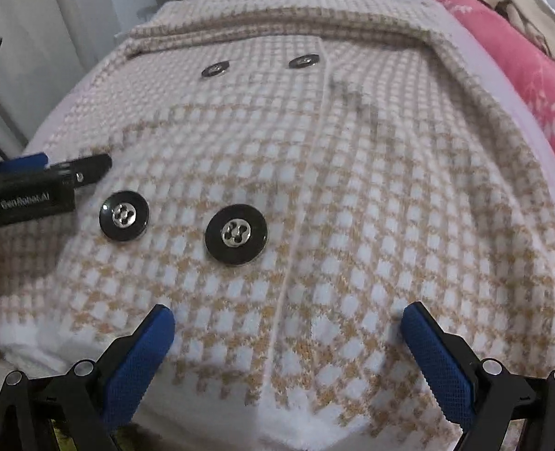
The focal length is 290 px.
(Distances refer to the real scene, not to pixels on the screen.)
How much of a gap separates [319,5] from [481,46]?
0.734ft

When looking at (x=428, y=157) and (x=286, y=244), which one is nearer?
(x=286, y=244)

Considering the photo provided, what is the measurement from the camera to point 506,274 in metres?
0.103

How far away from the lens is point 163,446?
0.085m

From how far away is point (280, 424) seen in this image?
7.8 centimetres

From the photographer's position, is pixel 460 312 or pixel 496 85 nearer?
pixel 460 312

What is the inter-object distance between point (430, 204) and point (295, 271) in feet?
0.256

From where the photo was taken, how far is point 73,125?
21.0 centimetres

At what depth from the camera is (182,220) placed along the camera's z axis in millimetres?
120

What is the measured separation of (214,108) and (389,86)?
0.130 m

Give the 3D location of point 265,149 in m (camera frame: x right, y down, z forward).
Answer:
(-0.006, -0.036, 0.132)

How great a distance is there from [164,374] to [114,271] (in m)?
0.051

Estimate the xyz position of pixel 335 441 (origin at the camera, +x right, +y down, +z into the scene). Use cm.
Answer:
(1.9, 7.5, 7.7)

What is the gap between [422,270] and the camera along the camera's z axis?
0.112m

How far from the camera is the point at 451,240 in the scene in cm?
11.9

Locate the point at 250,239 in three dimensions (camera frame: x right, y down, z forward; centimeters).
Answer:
(-1.0, 0.5, 11.0)

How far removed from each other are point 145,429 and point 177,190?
0.354ft

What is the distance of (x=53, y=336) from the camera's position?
9.5 centimetres

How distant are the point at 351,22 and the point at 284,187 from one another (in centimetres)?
22.2

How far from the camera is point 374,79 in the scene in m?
0.190

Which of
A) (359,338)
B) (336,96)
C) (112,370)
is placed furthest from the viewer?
(336,96)

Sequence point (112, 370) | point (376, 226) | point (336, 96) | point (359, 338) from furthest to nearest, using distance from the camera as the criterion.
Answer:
point (336, 96) → point (376, 226) → point (359, 338) → point (112, 370)

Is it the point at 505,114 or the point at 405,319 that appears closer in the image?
the point at 405,319
